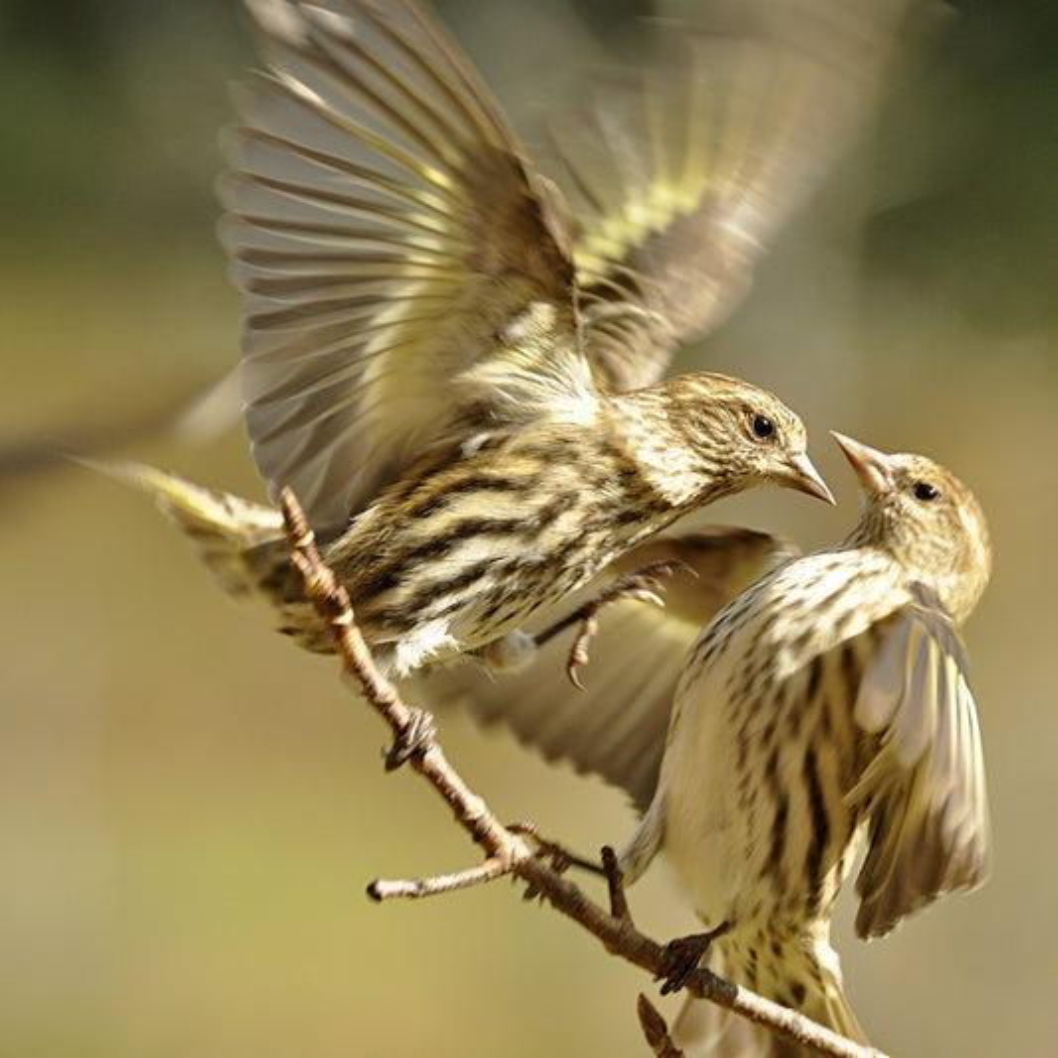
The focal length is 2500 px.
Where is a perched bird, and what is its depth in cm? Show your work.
Position in the image: (828, 751)
Opposite edges: (727, 1055), (924, 459)
Size in the image = √((924 − 727)² + (1055 − 459)²) = 628 px
Real size ≈ 8.3 cm
Depth = focal length × real size / size in the image = 2500 × 8.3 / 628 = 33.0 cm
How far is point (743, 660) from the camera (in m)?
0.33
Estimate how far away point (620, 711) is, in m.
0.37
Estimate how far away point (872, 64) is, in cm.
32.0
